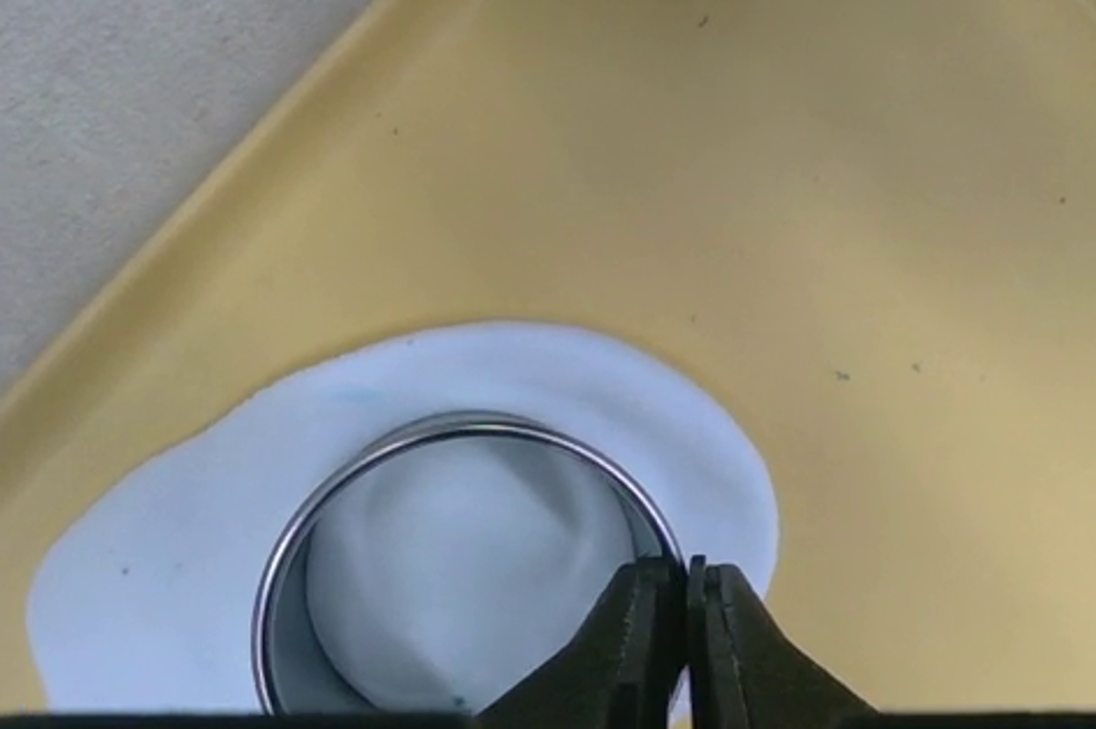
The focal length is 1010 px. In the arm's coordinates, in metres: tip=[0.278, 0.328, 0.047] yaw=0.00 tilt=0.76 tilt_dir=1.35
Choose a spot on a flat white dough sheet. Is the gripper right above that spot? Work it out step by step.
Flat white dough sheet: pixel (145, 553)
Where the gripper would land: (650, 523)
Error right in the picture: about -0.081 m
Error up in the picture: about -0.002 m
Picture right, in the arm's axes = (cos(yaw), sin(yaw)) = (cos(0.00), sin(0.00)) = (1.000, 0.000)
Picture up, in the arm's axes = (-sin(yaw), cos(yaw)) = (0.000, 1.000)
Move = error right * picture right + error up * picture up = -0.081 * (1.000, 0.000) + (-0.002) * (0.000, 1.000) = (-0.081, -0.002) m
Target = tip + move = (0.278, 0.328) + (-0.081, -0.002) = (0.197, 0.326) m
Length of the move = sqrt((-0.081)^2 + (-0.002)^2) = 0.081 m
Lined up (within 0.02 m)? 0.081 >= 0.02, so no
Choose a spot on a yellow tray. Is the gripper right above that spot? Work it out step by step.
Yellow tray: pixel (990, 275)
Where the gripper would land: (650, 523)
Error right in the picture: about 0.066 m
Error up in the picture: about 0.044 m
Picture right, in the arm's axes = (cos(yaw), sin(yaw)) = (cos(0.00), sin(0.00)) = (1.000, 0.000)
Picture up, in the arm's axes = (-sin(yaw), cos(yaw)) = (0.000, 1.000)
Move = error right * picture right + error up * picture up = 0.066 * (1.000, 0.000) + 0.044 * (0.000, 1.000) = (0.066, 0.044) m
Target = tip + move = (0.278, 0.328) + (0.066, 0.044) = (0.344, 0.372) m
Length of the move = sqrt(0.066^2 + 0.044^2) = 0.079 m
Lined up (within 0.02 m)? 0.079 >= 0.02, so no
